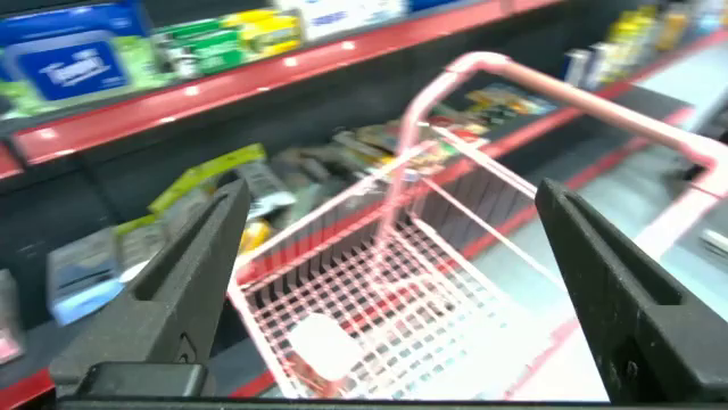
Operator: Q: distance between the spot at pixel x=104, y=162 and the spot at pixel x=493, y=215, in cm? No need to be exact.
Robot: 120 cm.
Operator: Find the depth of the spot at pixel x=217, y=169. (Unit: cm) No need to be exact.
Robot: 91 cm.
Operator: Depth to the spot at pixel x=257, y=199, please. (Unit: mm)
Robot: 814 mm.
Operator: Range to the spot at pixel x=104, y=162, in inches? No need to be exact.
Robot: 32 in.
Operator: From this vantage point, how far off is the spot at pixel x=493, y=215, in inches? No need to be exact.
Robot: 54 in.
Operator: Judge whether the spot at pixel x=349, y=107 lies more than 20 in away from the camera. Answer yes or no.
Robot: Yes.
